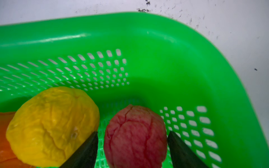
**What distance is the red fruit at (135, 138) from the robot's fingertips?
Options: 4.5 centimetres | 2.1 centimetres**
2.1 centimetres

